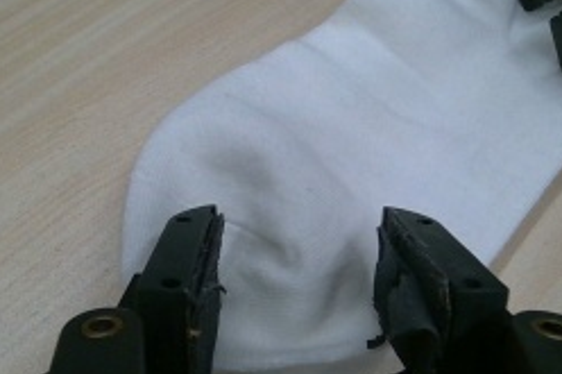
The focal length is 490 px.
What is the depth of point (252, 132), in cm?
11.1
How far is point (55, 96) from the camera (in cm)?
13.8
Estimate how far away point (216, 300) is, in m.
0.088
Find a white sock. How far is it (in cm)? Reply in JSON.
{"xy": [415, 112], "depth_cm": 13.7}
